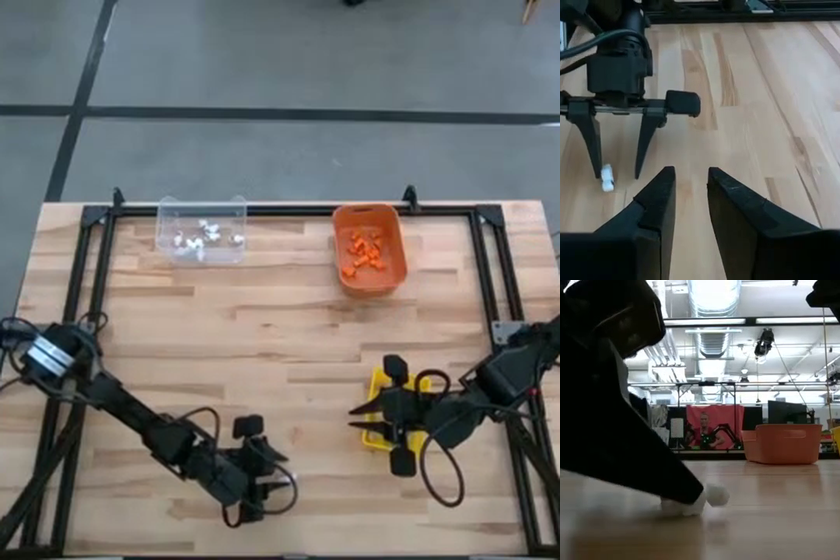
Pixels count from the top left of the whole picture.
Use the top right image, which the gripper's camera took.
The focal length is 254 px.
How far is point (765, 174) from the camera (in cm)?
30.7
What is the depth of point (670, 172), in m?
0.10
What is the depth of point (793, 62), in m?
0.47
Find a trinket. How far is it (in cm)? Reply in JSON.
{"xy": [607, 178], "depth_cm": 29.3}
